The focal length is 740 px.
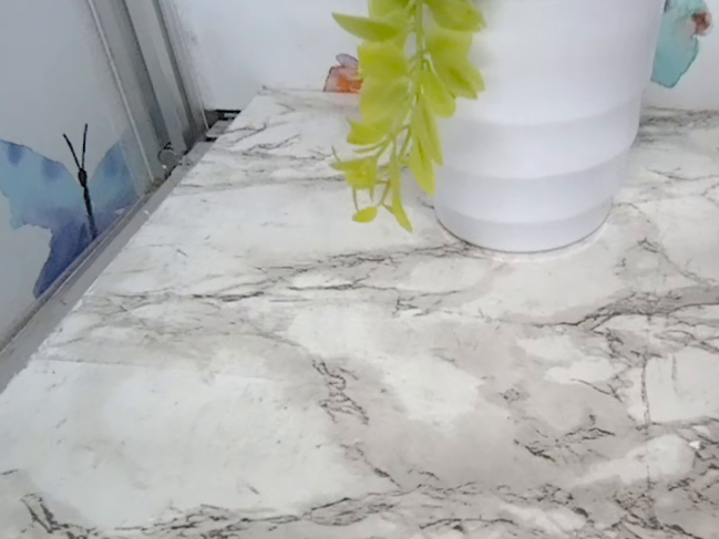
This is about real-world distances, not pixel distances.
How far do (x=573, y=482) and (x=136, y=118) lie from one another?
0.360m

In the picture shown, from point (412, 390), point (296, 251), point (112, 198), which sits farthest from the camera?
point (112, 198)

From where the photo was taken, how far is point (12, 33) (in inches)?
17.66

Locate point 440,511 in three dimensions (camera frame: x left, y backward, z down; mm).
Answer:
(-27, -236, 74)

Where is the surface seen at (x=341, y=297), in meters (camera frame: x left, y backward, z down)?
(0.004, -0.335, 0.013)

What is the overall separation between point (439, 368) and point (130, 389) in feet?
0.379

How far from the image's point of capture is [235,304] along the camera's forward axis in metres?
0.342

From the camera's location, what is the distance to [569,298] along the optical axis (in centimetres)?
31.3

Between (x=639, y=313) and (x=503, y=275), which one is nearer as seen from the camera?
(x=639, y=313)

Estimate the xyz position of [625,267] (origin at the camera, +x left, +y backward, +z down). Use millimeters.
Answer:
(-122, -324, -1)

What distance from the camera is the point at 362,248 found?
364 mm

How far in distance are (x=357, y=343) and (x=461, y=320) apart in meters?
0.043

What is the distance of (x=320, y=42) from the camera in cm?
49.6

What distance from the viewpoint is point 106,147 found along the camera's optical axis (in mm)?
490

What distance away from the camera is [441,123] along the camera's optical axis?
0.306m

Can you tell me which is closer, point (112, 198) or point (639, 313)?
point (639, 313)

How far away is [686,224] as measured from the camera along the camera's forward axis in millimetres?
346

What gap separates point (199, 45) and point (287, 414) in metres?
0.298

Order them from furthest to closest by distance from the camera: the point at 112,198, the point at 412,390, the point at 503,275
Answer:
the point at 112,198 → the point at 503,275 → the point at 412,390

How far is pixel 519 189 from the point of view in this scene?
0.317m

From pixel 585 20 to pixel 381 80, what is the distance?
84mm

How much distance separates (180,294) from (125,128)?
0.584 ft
